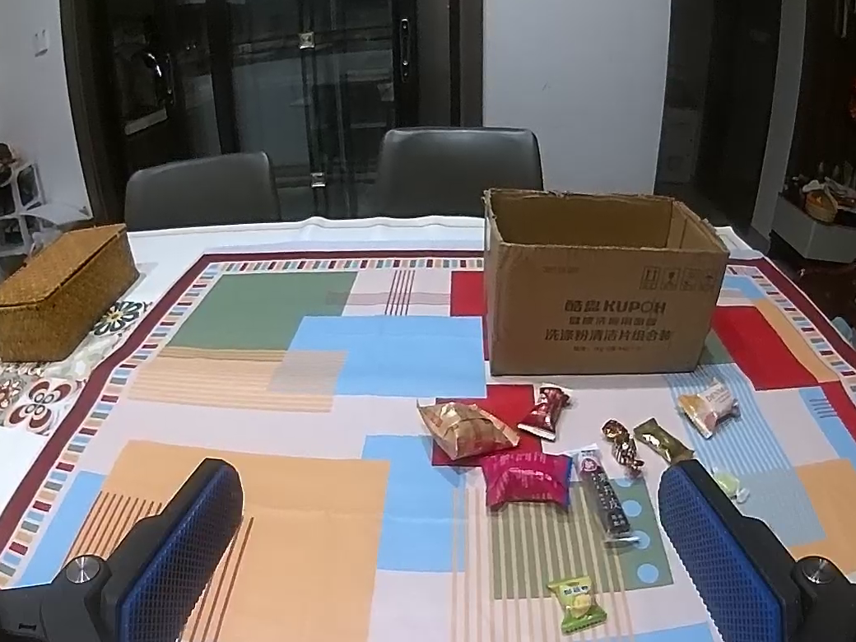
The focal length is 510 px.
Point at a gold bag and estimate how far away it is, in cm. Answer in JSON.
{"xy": [467, 429], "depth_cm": 40.4}
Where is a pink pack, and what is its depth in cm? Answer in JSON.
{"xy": [527, 478], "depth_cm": 37.1}
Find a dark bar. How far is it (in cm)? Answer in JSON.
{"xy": [609, 501], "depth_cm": 36.0}
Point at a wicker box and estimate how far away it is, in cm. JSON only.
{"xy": [62, 290], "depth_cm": 53.0}
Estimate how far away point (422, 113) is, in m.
1.593
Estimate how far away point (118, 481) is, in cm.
38.1
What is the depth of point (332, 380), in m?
0.512
